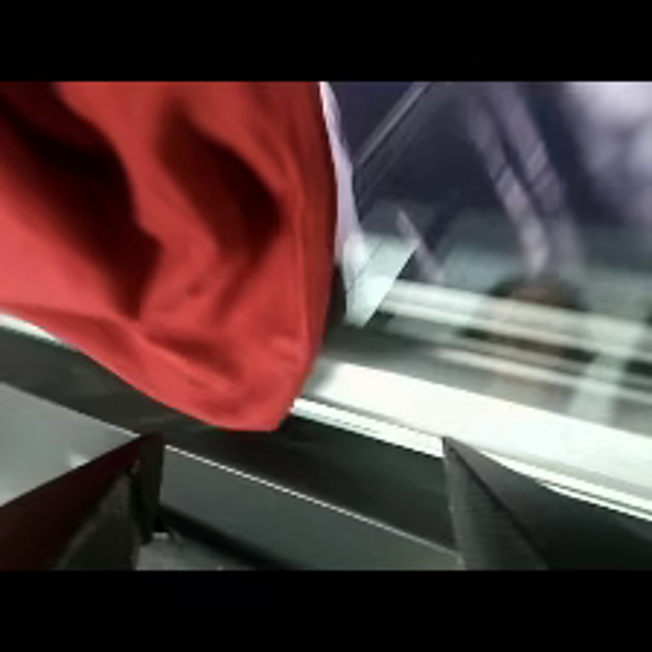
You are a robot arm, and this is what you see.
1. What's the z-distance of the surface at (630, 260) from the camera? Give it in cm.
approximately 18.2 centimetres
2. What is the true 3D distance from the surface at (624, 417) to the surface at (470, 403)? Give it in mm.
approximately 50 millimetres
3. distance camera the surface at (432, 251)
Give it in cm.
approximately 20.9 centimetres
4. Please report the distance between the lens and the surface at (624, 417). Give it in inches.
approximately 8.5 inches
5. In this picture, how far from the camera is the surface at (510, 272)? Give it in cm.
approximately 20.1 centimetres
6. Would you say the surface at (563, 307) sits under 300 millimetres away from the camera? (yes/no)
yes
